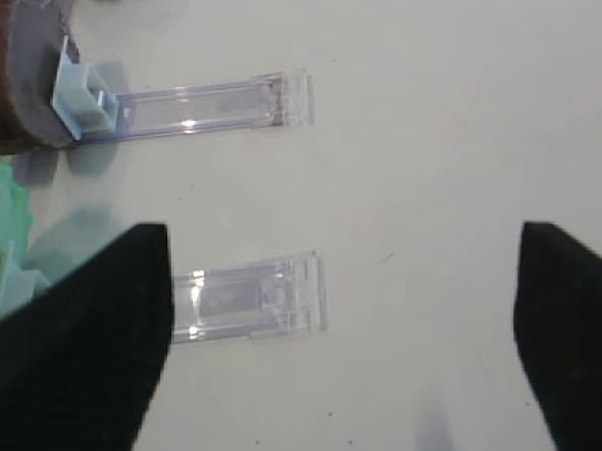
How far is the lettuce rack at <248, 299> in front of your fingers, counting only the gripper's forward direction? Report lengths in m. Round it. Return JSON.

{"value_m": 0.15}

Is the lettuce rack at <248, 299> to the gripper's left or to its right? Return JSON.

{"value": "left"}

